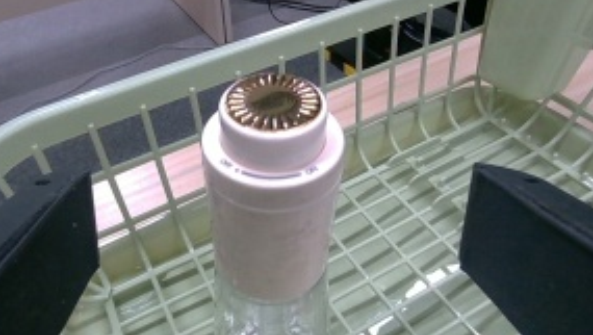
Prompt: How far does the basket at 115,109 lie from the point of view of this shot? Give it in meters. Format: JSON
Response: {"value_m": 0.235}

Prompt: Estimate the camera's range to the spot at pixel 514,277. Give it in meters. Format: JSON
Response: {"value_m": 0.091}

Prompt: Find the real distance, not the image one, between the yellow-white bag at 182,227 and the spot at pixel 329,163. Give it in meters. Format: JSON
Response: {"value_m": null}

Prompt: Can you see the bottle? Format: JSON
Response: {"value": true}

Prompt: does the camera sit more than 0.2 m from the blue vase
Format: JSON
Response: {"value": null}

Prompt: How far from the camera would you say the spot at pixel 444,184 is? Give it in meters. Format: JSON
Response: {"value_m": 0.350}

